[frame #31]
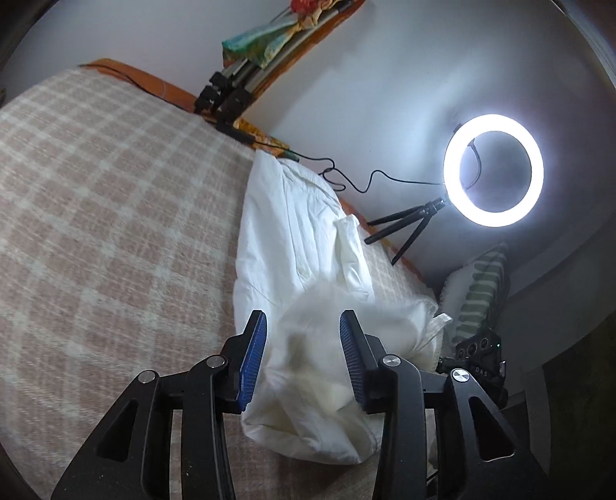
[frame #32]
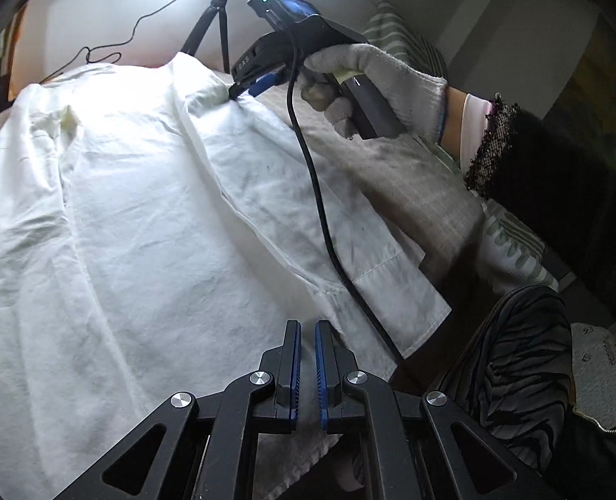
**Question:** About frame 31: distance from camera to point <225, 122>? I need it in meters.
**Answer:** 0.296

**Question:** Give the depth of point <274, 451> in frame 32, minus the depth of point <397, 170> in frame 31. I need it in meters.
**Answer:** -0.356

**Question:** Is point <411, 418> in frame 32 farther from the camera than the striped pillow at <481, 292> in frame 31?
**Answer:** no

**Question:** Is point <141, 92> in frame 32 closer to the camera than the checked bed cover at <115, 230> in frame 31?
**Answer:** no

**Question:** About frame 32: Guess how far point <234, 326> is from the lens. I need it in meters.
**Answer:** 0.113

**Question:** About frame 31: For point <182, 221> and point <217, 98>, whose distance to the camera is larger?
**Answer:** point <217, 98>

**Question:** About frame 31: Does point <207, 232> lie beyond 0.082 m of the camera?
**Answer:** yes

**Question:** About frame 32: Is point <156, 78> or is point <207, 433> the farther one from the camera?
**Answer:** point <156, 78>

